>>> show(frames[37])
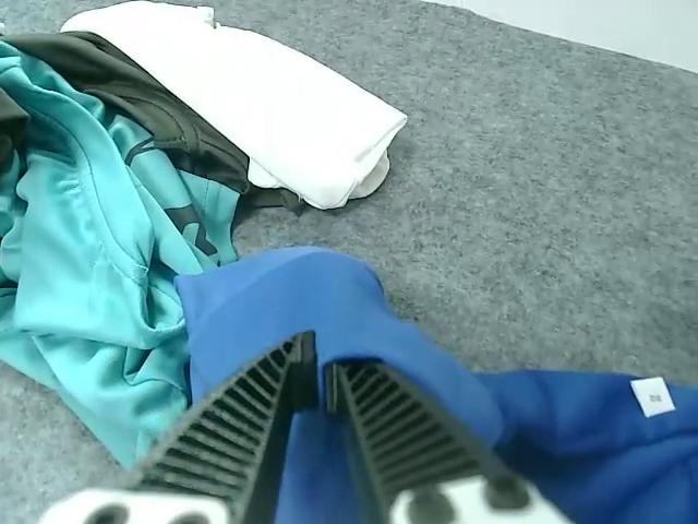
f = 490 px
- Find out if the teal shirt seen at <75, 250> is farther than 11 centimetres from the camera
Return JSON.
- {"answer": true}
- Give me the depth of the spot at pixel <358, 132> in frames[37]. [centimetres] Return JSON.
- {"answer_cm": 27}
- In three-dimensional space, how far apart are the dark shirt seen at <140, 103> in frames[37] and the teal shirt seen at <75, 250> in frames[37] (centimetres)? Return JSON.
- {"answer_cm": 9}
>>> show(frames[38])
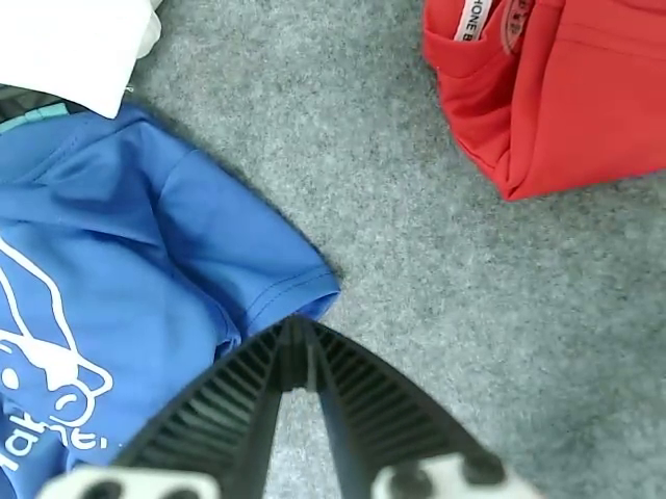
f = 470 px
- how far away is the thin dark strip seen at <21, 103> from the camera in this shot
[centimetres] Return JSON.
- {"answer_cm": 22}
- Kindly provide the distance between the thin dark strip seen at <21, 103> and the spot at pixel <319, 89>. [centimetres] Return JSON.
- {"answer_cm": 14}
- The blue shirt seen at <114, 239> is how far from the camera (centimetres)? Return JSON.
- {"answer_cm": 21}
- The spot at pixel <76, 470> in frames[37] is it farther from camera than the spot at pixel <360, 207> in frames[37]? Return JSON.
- {"answer": false}
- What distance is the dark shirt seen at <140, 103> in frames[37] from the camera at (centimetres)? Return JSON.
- {"answer_cm": 27}
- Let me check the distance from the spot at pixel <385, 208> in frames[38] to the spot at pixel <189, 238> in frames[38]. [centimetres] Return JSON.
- {"answer_cm": 10}
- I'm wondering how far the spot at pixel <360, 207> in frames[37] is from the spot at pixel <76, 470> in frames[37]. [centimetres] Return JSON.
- {"answer_cm": 20}
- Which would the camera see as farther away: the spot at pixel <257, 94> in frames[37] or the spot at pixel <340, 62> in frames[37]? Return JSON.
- {"answer": "spot at pixel <340, 62> in frames[37]"}
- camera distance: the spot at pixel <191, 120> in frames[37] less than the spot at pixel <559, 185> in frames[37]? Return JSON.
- {"answer": true}
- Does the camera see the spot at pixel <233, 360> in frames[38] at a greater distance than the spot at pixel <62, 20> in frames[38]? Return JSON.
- {"answer": false}
